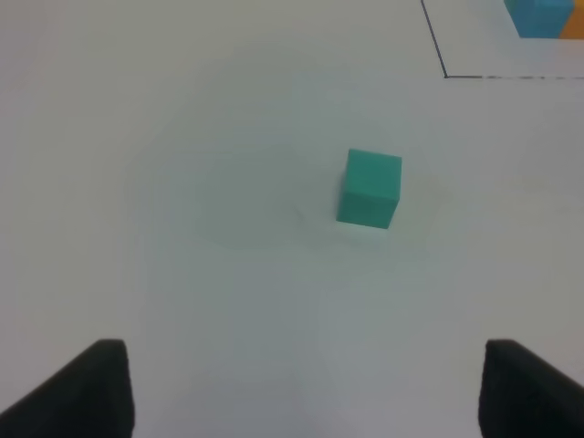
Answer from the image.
24 millimeters wide hole, the teal-green cube pass or not
=> nope
For this image, determine the depth of the teal-green cube.
=> The teal-green cube sits about 386 millimeters away.
